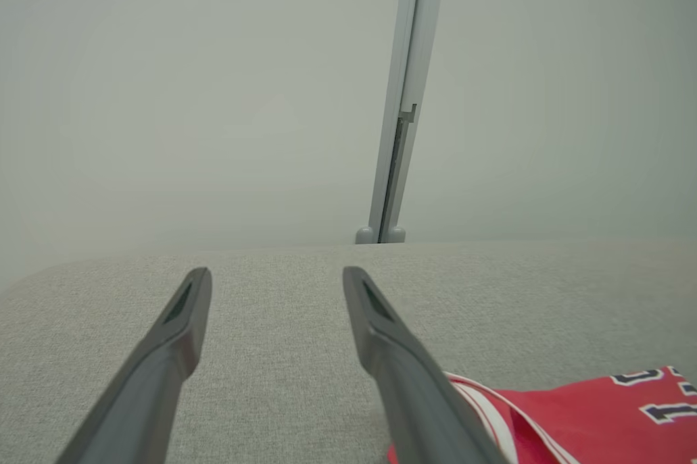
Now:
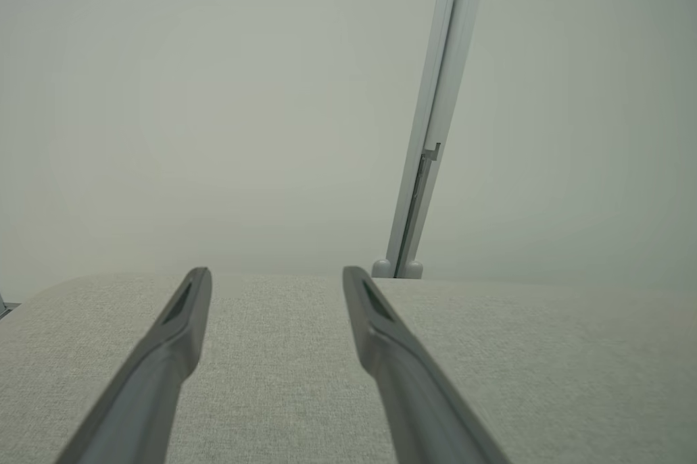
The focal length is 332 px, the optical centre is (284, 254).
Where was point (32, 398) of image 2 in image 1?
[8, 388]
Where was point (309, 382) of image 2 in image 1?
[289, 350]
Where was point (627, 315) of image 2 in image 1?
[603, 263]
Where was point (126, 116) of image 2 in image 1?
[89, 95]
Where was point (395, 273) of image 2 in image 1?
[379, 239]
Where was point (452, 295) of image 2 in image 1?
[432, 255]
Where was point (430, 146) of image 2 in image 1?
[407, 108]
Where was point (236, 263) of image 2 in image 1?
[219, 242]
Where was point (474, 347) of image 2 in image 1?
[453, 304]
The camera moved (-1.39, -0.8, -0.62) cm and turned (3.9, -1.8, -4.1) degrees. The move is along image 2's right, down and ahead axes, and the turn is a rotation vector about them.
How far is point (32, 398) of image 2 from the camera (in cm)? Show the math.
Match in image 1: (8, 388)
Lens distortion: too large to triangulate
Estimated depth ≈ 24.7 cm
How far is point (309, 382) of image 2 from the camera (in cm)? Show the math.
Match in image 1: (289, 350)
Lens distortion: small
Without the rotation = (289, 350) rotated by (-3.9, 1.8, 4.1) degrees = (292, 376)
Shift in x = 292 - 309 = -17 px
Pixels from centre = 292 - 284 = 8 px
Depth = (focal length * move right - pixels from centre * move ahead) / shift = (332 * (-1.39) - 8 * (-0.62)) / (-17) = (-461.48 - (-4.96)) / (-17) = -456.52 / (-17) = 26.9 cm
